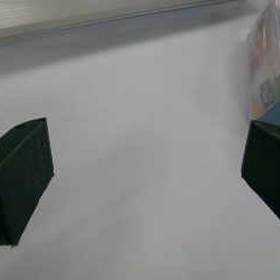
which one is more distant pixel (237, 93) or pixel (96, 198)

pixel (237, 93)

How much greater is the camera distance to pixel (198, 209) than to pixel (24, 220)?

roughly 113 mm

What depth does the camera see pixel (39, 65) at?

roughly 221 mm

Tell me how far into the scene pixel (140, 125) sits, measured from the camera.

roughly 219 mm

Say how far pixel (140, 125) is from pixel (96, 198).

roughly 77 mm

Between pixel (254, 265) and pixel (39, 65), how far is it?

roughly 235 mm

